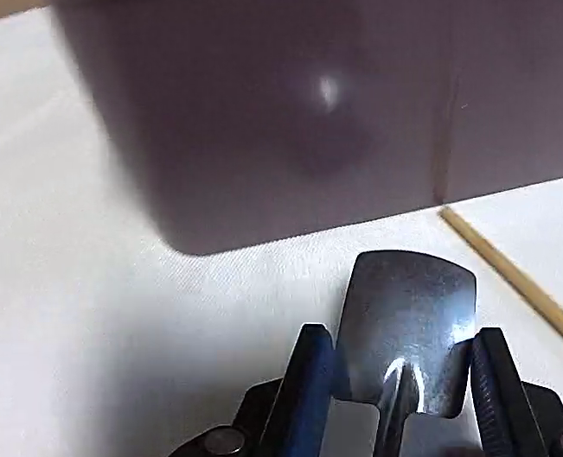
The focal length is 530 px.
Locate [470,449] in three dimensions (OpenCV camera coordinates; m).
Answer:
(0.050, 0.062, 0.132)

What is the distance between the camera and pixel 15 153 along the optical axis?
0.20 meters

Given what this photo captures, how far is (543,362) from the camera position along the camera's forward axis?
0.467ft

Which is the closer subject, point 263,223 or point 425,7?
point 425,7

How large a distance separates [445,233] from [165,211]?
9.0 centimetres

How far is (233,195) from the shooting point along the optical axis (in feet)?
0.48

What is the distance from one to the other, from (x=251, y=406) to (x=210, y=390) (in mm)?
57

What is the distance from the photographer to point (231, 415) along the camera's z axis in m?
0.14

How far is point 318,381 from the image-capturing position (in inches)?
4.04

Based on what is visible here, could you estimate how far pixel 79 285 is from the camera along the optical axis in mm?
170

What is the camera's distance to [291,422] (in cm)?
8.7

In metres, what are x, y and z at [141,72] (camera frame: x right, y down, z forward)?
(-0.030, -0.032, 0.105)

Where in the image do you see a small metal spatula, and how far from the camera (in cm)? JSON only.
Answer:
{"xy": [412, 322], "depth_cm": 12.5}

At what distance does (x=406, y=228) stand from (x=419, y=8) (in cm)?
8.5

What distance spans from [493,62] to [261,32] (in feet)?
0.19

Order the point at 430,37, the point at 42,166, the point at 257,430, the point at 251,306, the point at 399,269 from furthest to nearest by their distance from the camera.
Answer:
1. the point at 42,166
2. the point at 251,306
3. the point at 399,269
4. the point at 430,37
5. the point at 257,430

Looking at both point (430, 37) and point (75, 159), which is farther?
point (75, 159)

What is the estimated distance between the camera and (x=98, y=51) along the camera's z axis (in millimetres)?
100
